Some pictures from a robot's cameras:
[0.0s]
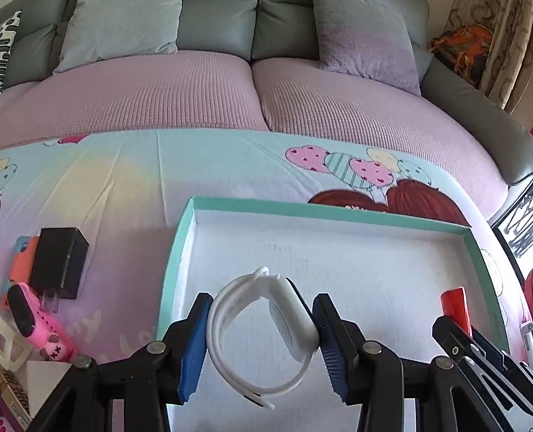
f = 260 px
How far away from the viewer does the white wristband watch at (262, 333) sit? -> 15.5 cm
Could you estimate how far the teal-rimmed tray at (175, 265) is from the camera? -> 15.2 cm
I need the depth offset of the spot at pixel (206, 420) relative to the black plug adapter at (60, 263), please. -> -2.5 cm
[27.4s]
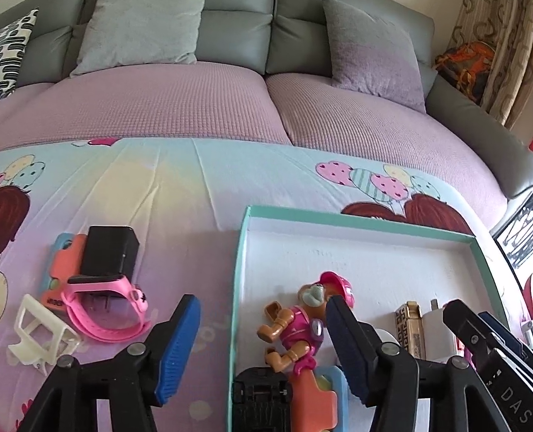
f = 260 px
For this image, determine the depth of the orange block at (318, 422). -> 11.0 cm
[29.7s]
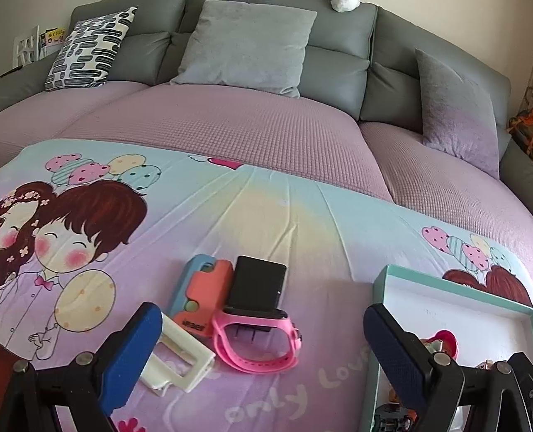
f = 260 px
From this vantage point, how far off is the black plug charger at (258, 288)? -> 18.6 cm
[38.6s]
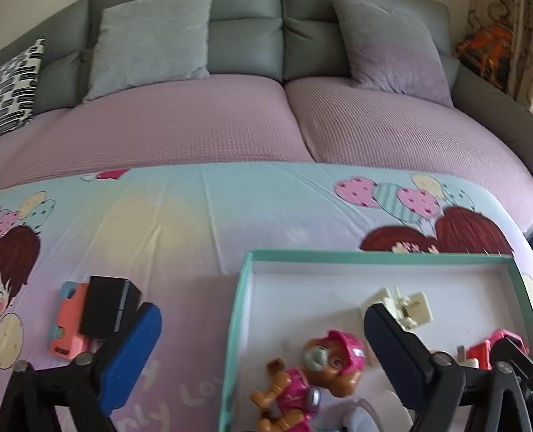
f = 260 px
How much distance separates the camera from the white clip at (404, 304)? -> 13.9 cm
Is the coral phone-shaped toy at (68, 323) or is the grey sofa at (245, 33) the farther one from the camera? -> the grey sofa
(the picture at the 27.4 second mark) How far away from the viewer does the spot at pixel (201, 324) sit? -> 16.5 cm
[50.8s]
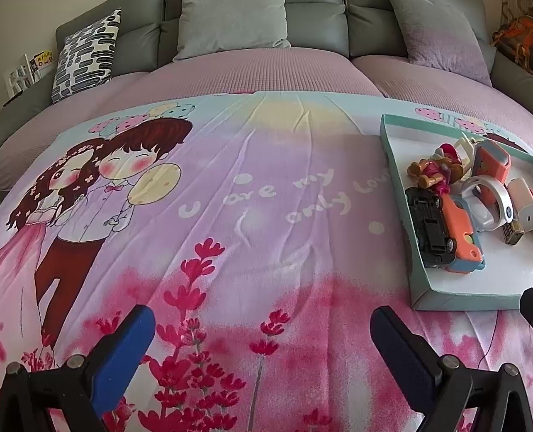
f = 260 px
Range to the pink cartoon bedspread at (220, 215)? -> 21.4 cm
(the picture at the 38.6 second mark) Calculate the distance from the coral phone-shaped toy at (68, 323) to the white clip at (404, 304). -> 25.0 cm
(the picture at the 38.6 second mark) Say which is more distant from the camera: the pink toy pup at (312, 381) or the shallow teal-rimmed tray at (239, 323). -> the shallow teal-rimmed tray
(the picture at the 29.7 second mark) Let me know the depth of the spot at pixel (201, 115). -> 49.6 cm
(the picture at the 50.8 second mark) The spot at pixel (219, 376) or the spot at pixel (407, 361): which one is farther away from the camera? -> the spot at pixel (219, 376)
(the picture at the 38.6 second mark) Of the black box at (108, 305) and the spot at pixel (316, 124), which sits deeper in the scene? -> the spot at pixel (316, 124)
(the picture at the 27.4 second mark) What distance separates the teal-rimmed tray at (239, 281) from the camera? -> 17.4 cm
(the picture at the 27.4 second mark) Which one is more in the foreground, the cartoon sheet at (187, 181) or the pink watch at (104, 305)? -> the pink watch
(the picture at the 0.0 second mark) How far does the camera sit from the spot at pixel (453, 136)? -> 53.0 cm
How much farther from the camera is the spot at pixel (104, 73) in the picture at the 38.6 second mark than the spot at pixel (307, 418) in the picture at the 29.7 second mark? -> 41.9 cm
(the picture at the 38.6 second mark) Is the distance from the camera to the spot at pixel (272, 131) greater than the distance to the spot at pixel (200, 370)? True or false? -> true
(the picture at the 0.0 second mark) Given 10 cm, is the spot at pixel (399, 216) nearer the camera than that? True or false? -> false
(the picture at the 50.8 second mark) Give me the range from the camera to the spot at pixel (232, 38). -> 68.9 cm
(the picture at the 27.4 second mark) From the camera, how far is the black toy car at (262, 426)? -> 10.4 cm
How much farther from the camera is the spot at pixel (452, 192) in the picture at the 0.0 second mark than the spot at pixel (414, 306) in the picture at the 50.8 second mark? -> 17.4 cm
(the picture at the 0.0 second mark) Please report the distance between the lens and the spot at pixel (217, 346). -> 9.2 cm
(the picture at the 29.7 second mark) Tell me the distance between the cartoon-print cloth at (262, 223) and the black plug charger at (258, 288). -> 9.7 cm
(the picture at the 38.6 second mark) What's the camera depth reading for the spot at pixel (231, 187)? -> 28.2 cm
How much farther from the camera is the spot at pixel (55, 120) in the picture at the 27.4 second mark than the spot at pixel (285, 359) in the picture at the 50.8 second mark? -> 21.3 cm
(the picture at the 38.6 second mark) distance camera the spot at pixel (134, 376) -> 7.1 cm
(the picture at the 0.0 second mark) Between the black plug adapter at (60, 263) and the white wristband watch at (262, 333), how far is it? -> 15.4 cm
